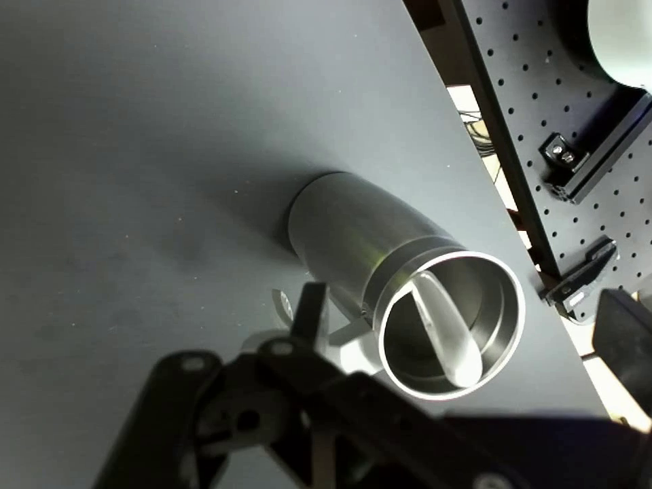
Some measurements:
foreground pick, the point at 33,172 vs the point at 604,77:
the point at 33,172
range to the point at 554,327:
57.1 cm
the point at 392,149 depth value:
46.0 cm
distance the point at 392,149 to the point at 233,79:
15.1 cm
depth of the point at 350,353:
25.8 cm
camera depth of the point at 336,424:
8.9 cm
